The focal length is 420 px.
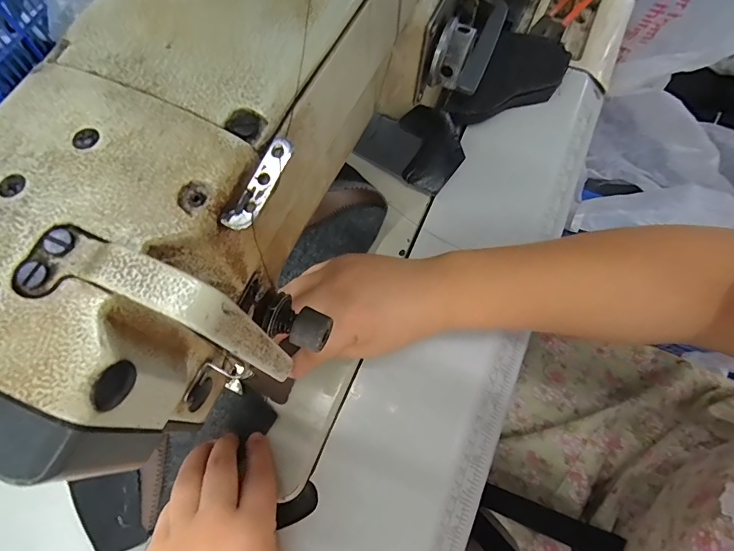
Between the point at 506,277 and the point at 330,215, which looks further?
the point at 330,215

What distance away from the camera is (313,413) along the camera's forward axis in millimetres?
310

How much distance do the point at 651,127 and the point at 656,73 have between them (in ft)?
0.325

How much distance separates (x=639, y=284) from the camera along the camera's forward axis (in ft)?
0.907

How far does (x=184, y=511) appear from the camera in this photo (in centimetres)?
23.1

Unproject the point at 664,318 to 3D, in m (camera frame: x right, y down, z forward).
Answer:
(0.194, 0.028, 0.280)

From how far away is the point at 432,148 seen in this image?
0.369 meters

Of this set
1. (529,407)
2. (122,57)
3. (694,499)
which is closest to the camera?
(122,57)

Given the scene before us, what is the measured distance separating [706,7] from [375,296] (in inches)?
22.21

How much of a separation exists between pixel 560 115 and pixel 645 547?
37.0 cm

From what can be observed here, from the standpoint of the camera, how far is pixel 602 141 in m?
0.573

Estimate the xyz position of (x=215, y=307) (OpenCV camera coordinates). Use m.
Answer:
(-0.035, 0.007, 0.095)

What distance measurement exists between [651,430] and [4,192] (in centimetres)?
53.0

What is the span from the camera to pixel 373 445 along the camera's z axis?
12.14 inches

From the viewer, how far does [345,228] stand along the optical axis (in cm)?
35.9

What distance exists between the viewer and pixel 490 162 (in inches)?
15.15

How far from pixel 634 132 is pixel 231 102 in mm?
609

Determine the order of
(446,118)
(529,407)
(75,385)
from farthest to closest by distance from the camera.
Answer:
(529,407), (446,118), (75,385)

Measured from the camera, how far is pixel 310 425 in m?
0.307

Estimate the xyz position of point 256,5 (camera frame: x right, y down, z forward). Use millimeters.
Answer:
(-37, -90, 138)

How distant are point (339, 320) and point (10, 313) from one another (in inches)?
7.15

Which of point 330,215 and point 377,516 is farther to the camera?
point 330,215

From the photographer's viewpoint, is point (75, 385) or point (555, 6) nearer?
point (75, 385)
